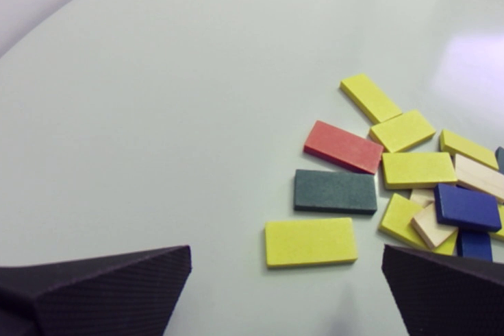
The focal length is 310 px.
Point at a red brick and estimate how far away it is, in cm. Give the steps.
Position in the image: (343, 146)
Endpoints: (308, 135), (380, 162)
Size in the image = sqrt((380 - 308)^2 + (162 - 135)^2) = 77 px
Actual size ≈ 4.3 cm
Depth = focal length * actual size / size in the image = 310 * 4.3 / 77 = 17.3 cm
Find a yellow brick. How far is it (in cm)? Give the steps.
Position in the image: (311, 241)
Endpoints: (265, 245), (355, 239)
Size in the image = sqrt((355 - 265)^2 + (245 - 239)^2) = 90 px
Actual size ≈ 4.2 cm
Depth = focal length * actual size / size in the image = 310 * 4.2 / 90 = 14.5 cm
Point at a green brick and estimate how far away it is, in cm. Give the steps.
Position in the image: (335, 191)
Endpoints: (294, 189), (376, 194)
Size in the image = sqrt((376 - 294)^2 + (194 - 189)^2) = 82 px
Actual size ≈ 4.3 cm
Depth = focal length * actual size / size in the image = 310 * 4.3 / 82 = 16.3 cm
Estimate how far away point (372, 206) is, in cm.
15.0
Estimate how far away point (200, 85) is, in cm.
19.5
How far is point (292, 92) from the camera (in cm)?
19.5
